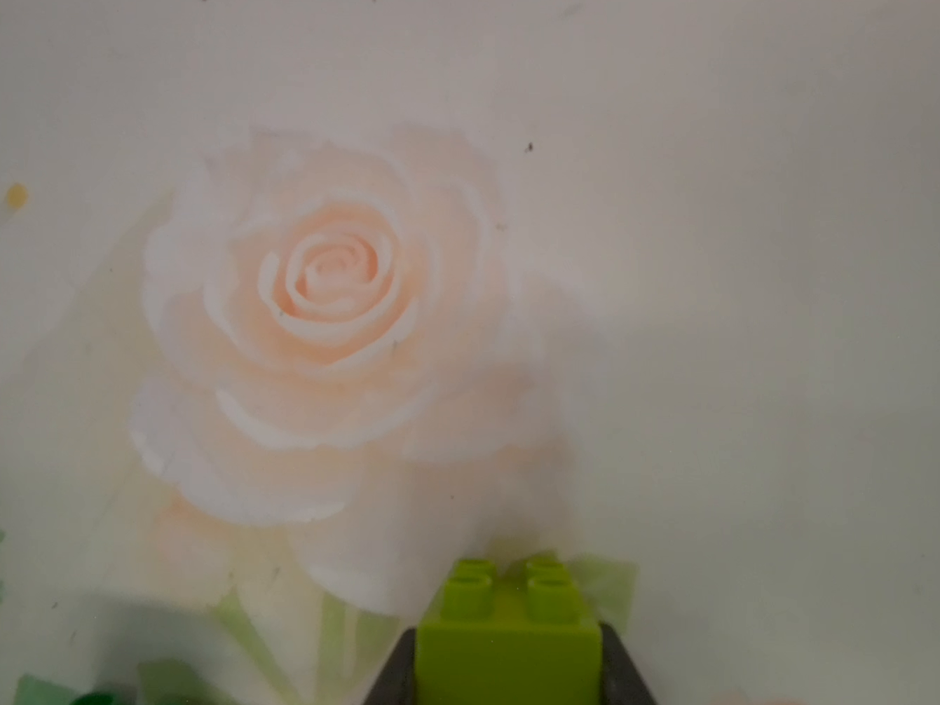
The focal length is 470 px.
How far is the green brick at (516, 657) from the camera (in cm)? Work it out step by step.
Real size ≈ 3.3 cm
Edge pixels: (416, 656), (601, 659)
Size in pixels = √((601 − 416)² + (659 − 656)²) = 185 px
Depth = focal length × real size / size in pixels = 470 × 3.3 / 185 = 8.4 cm
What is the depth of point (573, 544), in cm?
11.6
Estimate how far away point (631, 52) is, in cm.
12.4
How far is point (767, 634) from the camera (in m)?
0.113
